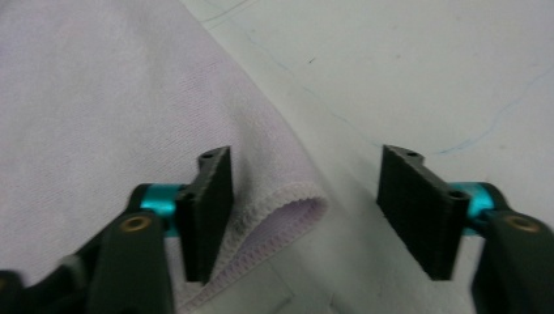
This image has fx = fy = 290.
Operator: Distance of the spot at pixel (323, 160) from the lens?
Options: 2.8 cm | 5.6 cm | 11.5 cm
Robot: 11.5 cm
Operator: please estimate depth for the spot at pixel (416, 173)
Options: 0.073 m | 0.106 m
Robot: 0.073 m
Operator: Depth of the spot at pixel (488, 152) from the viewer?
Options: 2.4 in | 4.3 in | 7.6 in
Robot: 4.3 in
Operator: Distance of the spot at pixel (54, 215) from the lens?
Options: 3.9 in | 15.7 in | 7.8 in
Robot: 3.9 in
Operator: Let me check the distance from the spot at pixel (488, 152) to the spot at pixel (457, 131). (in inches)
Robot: 0.5 in.
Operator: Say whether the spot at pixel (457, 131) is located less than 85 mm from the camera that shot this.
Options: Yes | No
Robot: No
